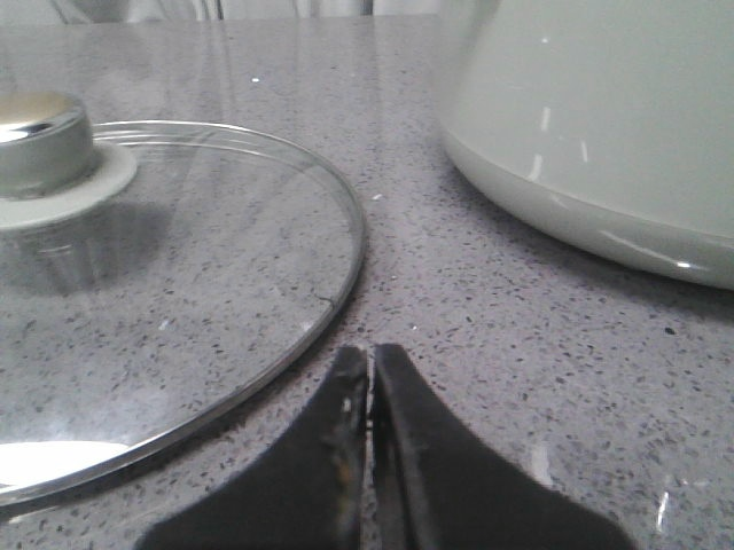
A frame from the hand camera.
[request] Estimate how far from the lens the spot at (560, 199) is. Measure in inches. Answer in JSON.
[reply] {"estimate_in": 7.9}
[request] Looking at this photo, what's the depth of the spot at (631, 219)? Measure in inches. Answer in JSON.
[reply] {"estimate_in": 7.3}
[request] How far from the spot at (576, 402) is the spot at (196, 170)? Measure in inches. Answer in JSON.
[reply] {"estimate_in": 8.9}
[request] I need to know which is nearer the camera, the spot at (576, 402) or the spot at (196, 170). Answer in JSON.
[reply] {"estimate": "spot at (576, 402)"}
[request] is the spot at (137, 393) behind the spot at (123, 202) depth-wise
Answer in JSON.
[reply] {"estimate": false}
